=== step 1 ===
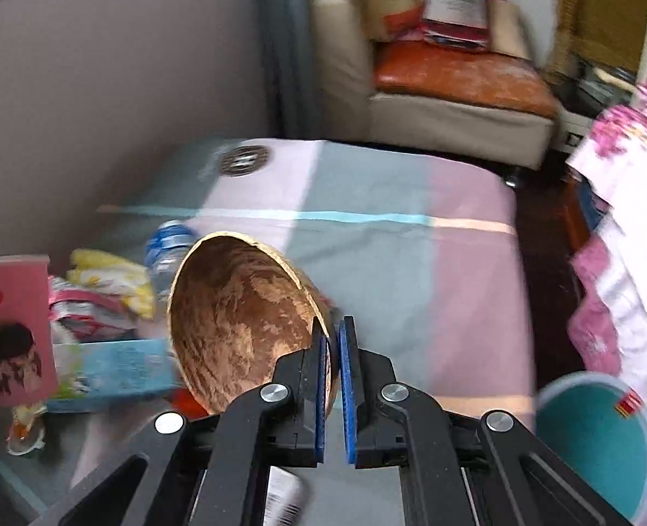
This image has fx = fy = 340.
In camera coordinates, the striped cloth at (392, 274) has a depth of 32.4 cm.
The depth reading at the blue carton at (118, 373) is 21.9 cm.
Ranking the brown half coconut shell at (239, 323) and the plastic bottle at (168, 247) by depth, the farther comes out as the plastic bottle.
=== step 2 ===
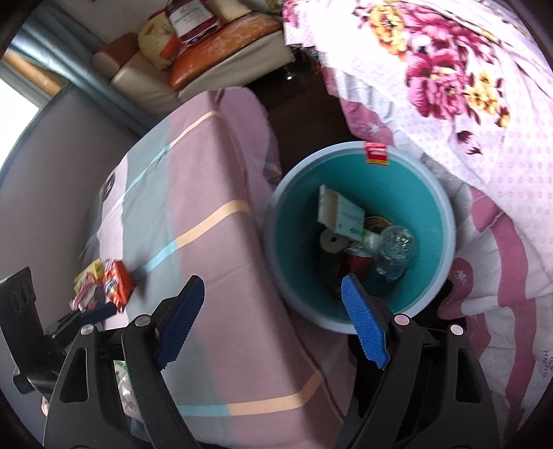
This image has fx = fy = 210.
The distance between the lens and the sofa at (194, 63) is 78.6 cm.
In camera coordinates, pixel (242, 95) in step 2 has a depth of 45.9 cm.
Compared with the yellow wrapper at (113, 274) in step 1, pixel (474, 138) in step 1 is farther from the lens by 68.5 cm.
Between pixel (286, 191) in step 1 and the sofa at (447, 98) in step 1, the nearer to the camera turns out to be pixel (286, 191) in step 1.
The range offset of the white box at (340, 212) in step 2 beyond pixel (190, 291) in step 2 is 22.6 cm.
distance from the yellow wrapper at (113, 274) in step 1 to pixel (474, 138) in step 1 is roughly 109.1 cm
